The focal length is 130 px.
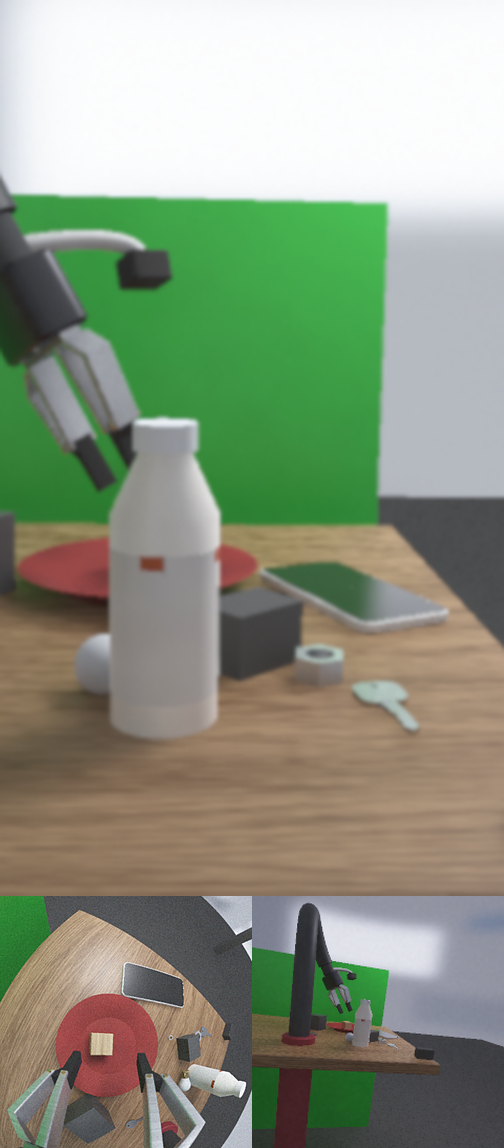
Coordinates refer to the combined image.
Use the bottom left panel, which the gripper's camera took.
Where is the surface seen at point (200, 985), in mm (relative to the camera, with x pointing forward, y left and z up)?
(1333, -879, 427)

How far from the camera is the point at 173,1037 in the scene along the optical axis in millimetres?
266

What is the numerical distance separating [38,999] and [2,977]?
9.66 inches

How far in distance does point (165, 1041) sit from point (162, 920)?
167.8 cm

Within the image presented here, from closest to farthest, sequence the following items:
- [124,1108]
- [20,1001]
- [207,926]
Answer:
[20,1001]
[124,1108]
[207,926]

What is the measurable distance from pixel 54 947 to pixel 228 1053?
7.264ft

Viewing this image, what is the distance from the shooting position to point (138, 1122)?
8.99 inches

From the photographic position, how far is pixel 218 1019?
0.335m

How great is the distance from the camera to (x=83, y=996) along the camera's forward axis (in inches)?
8.27

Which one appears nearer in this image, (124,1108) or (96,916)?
(124,1108)

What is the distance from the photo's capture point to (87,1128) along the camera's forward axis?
14.2 cm

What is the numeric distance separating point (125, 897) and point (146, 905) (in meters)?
0.290

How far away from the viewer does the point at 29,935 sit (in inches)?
10.13

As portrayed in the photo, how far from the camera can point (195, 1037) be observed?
24.3 cm

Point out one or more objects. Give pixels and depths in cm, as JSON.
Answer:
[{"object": "bulb", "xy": [184, 1081], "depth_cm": 24.7}, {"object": "plate", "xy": [126, 1047], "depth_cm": 22.5}, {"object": "key", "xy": [133, 1122], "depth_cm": 22.1}, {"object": "bottle", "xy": [215, 1081], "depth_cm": 19.5}, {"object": "block", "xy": [189, 1047], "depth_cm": 23.5}, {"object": "cube", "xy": [101, 1044], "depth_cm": 18.0}]

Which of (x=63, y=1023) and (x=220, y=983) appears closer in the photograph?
(x=63, y=1023)

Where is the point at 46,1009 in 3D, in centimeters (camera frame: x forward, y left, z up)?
(18.8, 13.0, 2.1)

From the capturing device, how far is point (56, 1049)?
0.568 ft
